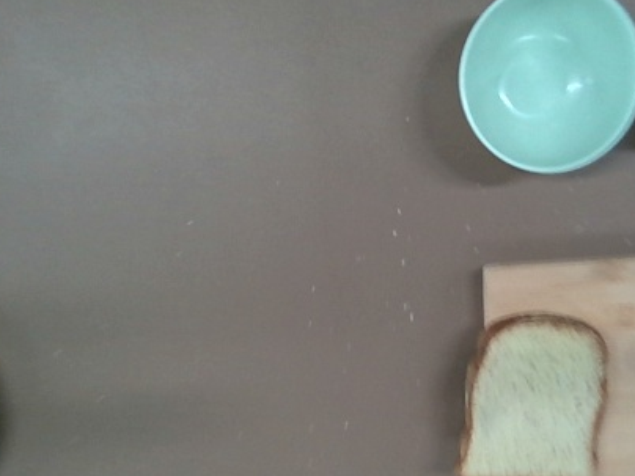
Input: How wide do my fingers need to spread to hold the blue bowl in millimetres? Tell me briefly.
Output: 120 mm, roughly.
